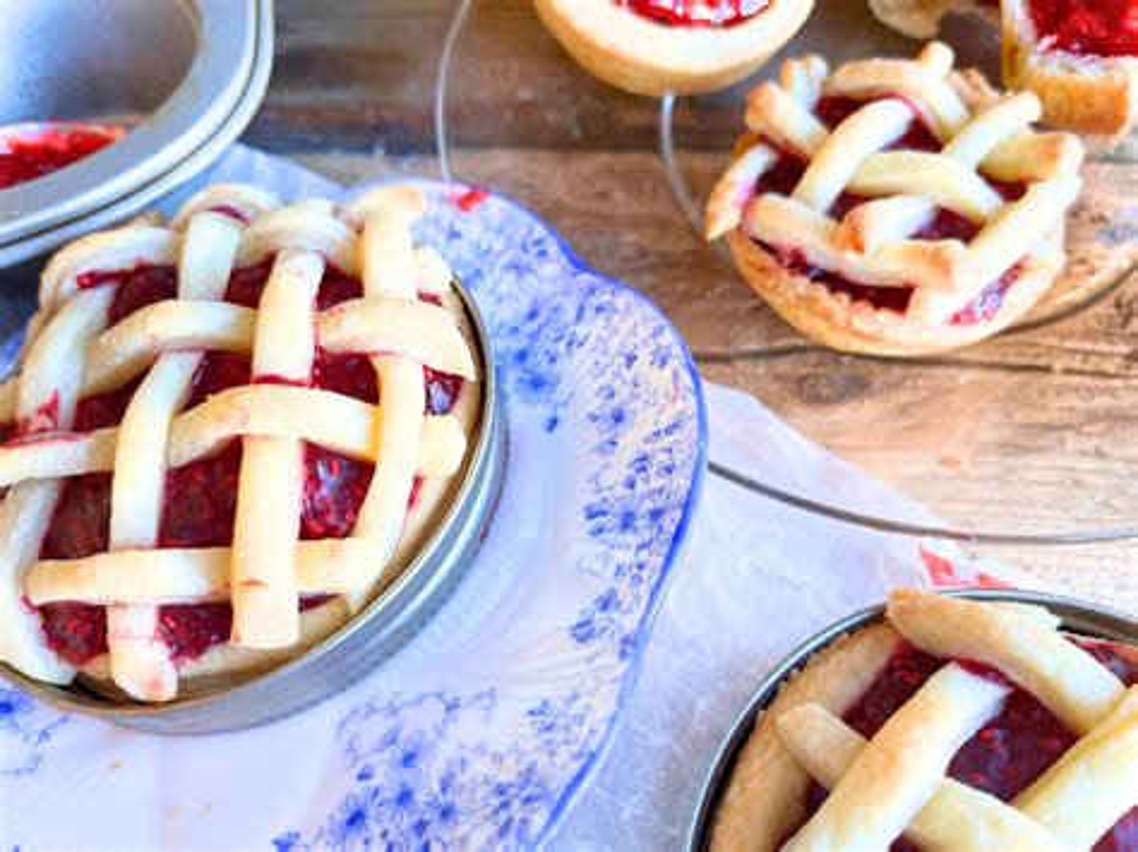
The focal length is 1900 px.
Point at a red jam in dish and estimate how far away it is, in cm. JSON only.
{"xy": [214, 474], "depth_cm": 33.8}
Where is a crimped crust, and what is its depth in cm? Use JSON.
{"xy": [870, 320], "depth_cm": 38.8}
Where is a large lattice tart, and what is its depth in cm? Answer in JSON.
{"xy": [894, 202], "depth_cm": 38.3}
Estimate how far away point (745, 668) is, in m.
0.37
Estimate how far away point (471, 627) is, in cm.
36.7
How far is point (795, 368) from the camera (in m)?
0.41
